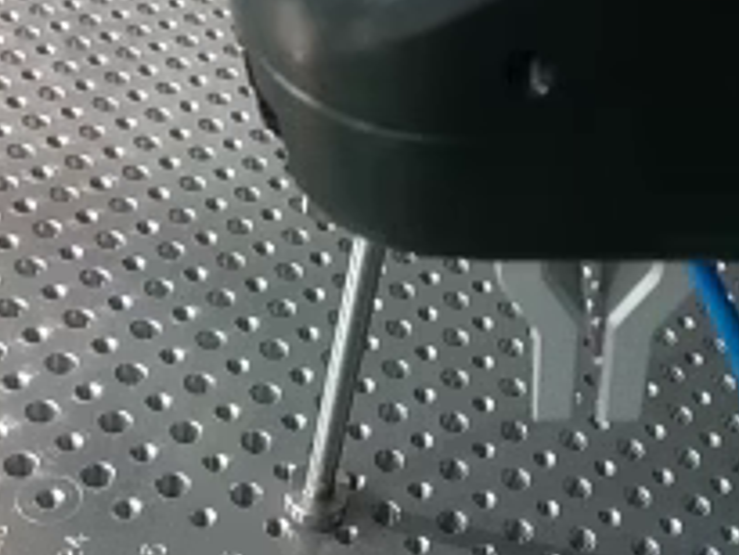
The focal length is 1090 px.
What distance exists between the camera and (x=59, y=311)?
1.180 ft

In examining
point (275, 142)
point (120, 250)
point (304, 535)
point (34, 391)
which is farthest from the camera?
point (275, 142)

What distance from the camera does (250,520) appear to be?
309mm

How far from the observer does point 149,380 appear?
0.343 m

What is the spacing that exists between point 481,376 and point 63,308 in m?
0.135

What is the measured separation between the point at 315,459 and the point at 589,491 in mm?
92

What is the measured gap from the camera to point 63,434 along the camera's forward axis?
0.323 meters

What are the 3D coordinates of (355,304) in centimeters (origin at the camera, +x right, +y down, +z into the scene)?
(-0.3, 0.6, 26.4)

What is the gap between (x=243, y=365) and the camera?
1.165 feet

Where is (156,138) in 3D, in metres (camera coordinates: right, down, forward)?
(-0.081, -0.053, 0.439)

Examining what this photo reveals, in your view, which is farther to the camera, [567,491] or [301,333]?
[301,333]

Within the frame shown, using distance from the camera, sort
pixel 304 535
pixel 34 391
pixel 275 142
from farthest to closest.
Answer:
pixel 275 142, pixel 34 391, pixel 304 535

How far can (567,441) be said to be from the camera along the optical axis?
355mm

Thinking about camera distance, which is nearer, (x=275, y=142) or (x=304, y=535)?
(x=304, y=535)

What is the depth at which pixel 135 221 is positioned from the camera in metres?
0.400

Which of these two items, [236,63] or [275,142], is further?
[236,63]

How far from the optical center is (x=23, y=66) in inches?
18.12

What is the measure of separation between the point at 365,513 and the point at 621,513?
8.0 cm

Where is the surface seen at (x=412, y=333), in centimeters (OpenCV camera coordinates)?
(1.5, 1.9, 37.8)

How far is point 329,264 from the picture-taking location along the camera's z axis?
0.398 meters

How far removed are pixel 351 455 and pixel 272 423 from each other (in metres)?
0.026

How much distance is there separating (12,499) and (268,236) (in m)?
0.139

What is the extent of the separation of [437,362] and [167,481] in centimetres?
10.0
